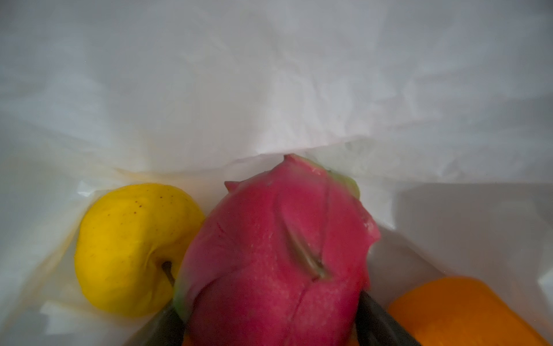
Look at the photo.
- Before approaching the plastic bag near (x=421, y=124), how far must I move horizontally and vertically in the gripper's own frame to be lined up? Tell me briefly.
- It's 10.9 cm right and 6.5 cm up.
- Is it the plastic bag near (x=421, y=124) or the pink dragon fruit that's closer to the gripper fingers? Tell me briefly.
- Should be the pink dragon fruit.
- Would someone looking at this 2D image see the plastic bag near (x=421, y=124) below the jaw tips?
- No.
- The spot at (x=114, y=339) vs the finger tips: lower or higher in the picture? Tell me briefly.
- The spot at (x=114, y=339) is lower in the picture.
